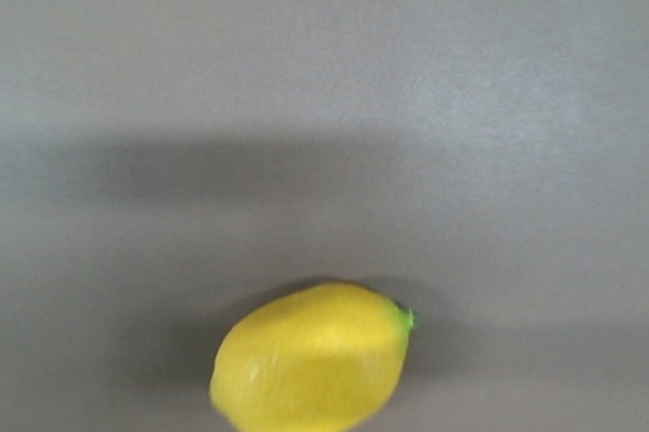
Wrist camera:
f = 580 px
Input: What's the overall length of the lemon near (311,363) in inches?
Output: around 3.8 inches
Input: Do you know how wide the lemon near (311,363) is in inches?
Output: around 2.5 inches
Input: Find the depth of the lemon near (311,363). I need it in inches.
Output: around 9.3 inches
